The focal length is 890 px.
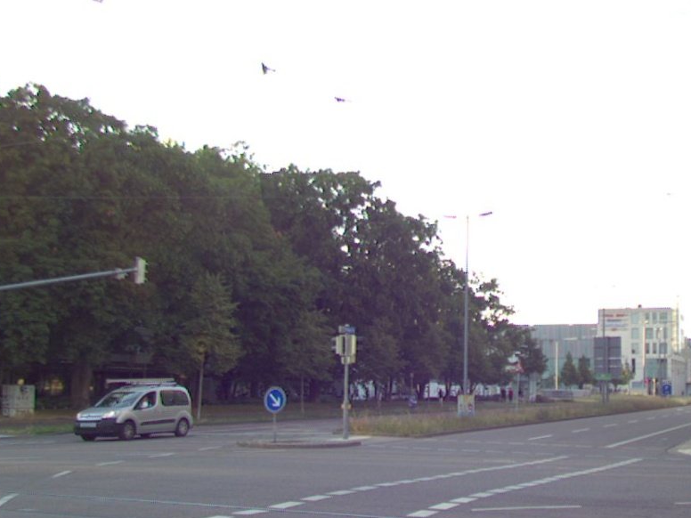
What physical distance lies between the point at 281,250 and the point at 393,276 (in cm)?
1210

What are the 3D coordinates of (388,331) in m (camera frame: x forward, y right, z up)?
(70.30, 3.56, -5.61)

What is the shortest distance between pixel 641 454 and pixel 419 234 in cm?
4861

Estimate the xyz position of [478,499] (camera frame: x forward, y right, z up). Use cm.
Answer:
(1223, 189, -331)

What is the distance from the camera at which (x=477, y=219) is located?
37.1m

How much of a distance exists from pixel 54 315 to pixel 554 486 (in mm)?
31127

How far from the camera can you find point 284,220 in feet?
227

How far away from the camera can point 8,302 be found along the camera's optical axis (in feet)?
126

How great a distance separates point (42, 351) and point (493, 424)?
65.4 feet

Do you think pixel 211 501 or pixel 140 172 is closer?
pixel 211 501

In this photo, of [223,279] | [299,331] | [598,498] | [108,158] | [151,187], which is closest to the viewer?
[598,498]

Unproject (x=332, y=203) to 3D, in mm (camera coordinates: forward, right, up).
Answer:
(67203, -773, 3908)

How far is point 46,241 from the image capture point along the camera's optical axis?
131 feet

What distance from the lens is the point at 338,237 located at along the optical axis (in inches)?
2779

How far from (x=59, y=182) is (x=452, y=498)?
32.6 m

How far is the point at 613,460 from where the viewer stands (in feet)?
72.0

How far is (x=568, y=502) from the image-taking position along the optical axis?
11905mm

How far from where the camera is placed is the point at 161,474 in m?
16.3

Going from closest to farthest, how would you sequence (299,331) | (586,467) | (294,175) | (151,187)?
(586,467)
(151,187)
(299,331)
(294,175)

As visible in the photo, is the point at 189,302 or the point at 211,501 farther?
the point at 189,302

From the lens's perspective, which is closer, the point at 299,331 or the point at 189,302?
the point at 189,302

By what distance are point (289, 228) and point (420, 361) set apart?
14.7 metres

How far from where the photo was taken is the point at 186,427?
104 ft
